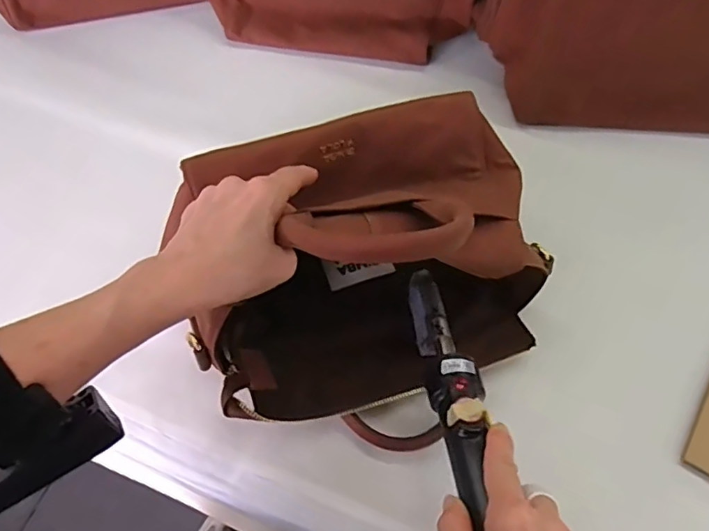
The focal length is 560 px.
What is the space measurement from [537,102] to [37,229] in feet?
1.818

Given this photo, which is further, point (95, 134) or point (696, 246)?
point (95, 134)

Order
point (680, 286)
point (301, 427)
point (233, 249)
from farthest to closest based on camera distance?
point (680, 286), point (301, 427), point (233, 249)

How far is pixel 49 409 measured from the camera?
0.864ft

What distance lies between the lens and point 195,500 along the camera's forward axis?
46.8cm

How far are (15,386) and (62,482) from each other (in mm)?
1097

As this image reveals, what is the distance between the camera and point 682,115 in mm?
554

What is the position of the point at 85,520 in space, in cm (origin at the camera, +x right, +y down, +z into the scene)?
(-57.1, 54.2, 117.2)

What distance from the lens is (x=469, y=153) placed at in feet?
1.484

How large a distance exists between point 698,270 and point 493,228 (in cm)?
22.2

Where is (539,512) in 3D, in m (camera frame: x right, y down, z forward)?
(0.092, 0.124, 0.279)

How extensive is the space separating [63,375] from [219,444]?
0.608 ft

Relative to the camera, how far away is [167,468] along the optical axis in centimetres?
43.3

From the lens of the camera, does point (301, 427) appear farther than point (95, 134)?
No

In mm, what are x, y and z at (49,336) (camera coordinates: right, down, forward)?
(-143, 34, 259)

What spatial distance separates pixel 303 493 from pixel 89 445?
175mm

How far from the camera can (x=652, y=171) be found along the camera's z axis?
541 mm

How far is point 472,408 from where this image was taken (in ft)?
1.152

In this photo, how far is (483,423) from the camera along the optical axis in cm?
34.6

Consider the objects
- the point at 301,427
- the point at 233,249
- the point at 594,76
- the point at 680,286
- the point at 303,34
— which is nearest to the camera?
the point at 233,249

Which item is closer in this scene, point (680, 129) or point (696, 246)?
point (696, 246)

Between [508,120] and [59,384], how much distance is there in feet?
1.653

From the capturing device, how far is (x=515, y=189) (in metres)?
0.449
